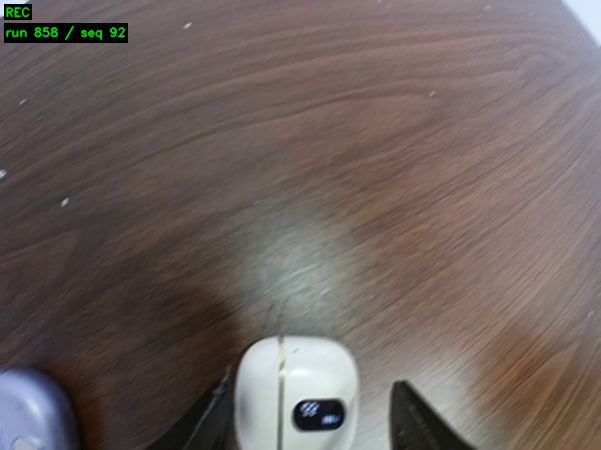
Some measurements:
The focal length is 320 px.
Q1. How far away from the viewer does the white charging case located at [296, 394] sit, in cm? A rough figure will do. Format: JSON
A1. {"answer_cm": 10}

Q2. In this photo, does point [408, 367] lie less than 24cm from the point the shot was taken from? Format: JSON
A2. {"answer": true}

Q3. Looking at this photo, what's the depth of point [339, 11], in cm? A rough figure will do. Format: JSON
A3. {"answer_cm": 18}

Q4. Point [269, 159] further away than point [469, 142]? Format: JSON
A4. {"answer": false}

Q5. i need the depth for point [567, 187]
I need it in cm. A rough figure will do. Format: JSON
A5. {"answer_cm": 18}

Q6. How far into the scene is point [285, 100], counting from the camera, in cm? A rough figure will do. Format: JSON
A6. {"answer_cm": 15}

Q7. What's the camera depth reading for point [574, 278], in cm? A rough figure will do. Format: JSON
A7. {"answer_cm": 16}

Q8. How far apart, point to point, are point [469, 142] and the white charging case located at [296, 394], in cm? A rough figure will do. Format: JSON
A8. {"answer_cm": 16}

